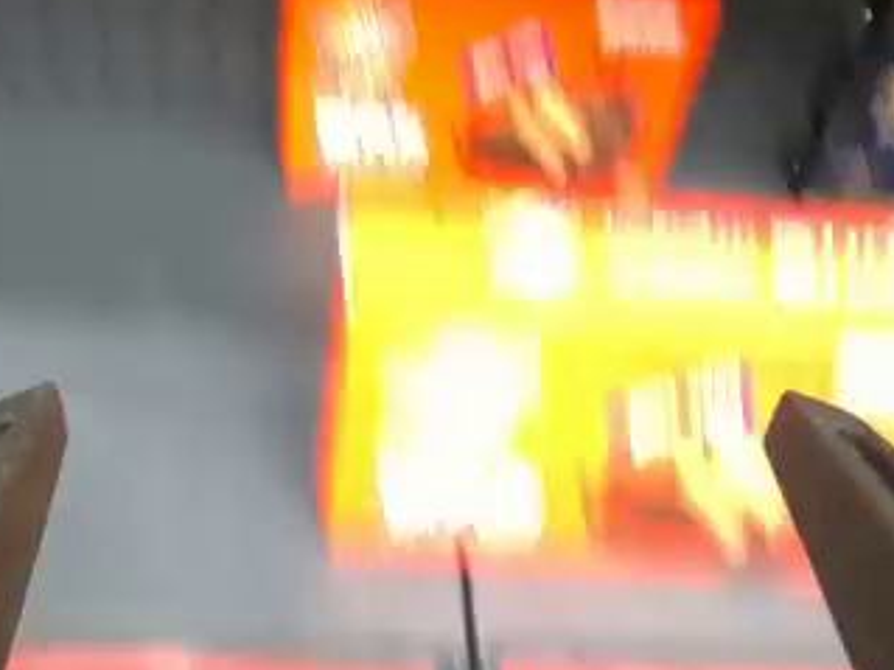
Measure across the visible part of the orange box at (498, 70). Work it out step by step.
Physical size ≈ 18.0 cm
Edge pixels: (281, 70), (702, 70)
Apparent size = 702 - 281 = 421 px
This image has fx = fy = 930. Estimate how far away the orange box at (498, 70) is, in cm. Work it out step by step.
Depth = focal length × physical size / apparent size = 930 × 18.0 / 421 = 39.8 cm
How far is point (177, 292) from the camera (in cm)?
36.6
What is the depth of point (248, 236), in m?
0.396
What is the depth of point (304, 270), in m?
0.381
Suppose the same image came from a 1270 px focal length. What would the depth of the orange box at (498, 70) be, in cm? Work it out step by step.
Depth = focal length × physical size / apparent size = 1270 × 18.0 / 421 = 54.3 cm
